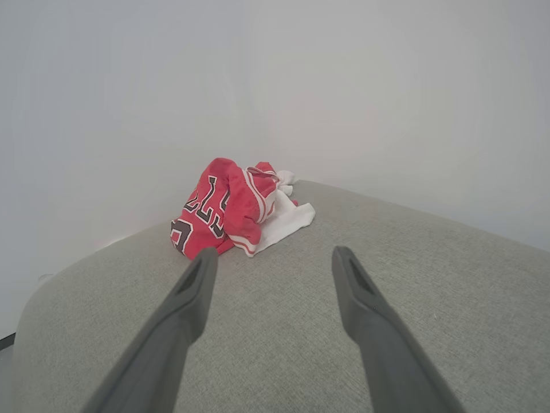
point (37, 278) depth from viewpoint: 79.7 cm
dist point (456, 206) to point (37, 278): 108.9 cm
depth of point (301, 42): 61.9 cm
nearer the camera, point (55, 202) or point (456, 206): point (456, 206)
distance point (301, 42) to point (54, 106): 63.9 cm
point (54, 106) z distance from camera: 69.2 cm
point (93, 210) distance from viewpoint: 83.1 cm
